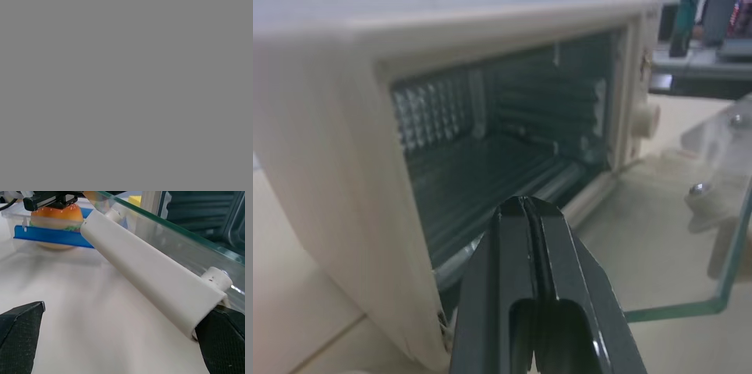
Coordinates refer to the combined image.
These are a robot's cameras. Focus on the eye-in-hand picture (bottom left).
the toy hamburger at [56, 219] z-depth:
31.8 cm
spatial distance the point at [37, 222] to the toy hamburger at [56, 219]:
3.0 cm
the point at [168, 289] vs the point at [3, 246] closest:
the point at [168, 289]
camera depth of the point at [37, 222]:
31.7 cm
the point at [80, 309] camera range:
25.8 cm
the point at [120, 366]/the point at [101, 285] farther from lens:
the point at [101, 285]
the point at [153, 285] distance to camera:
10.1 cm
